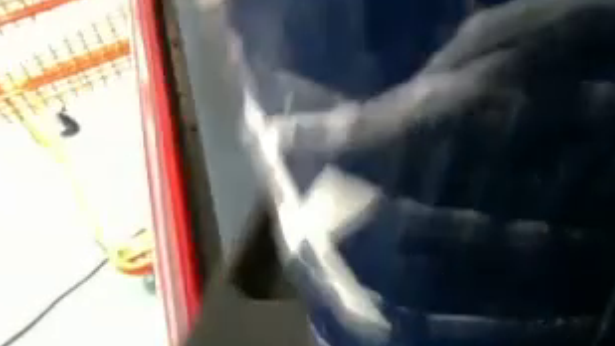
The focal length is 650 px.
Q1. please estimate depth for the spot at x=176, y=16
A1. 29.7 centimetres.

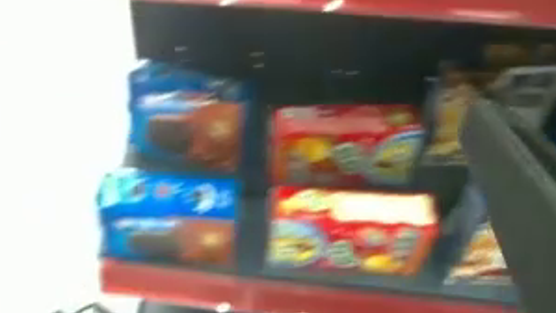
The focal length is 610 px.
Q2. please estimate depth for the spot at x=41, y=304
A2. 101.1 centimetres.

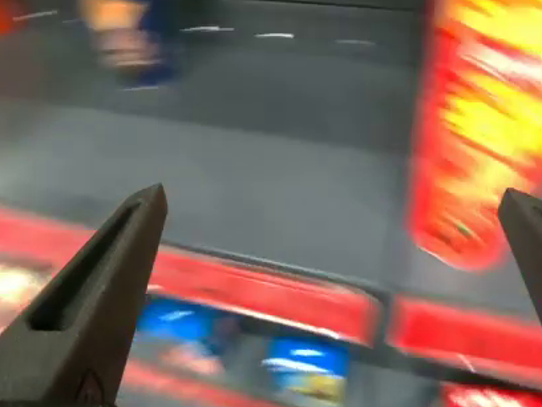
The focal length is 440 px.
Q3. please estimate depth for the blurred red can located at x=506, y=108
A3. 20.4 centimetres.

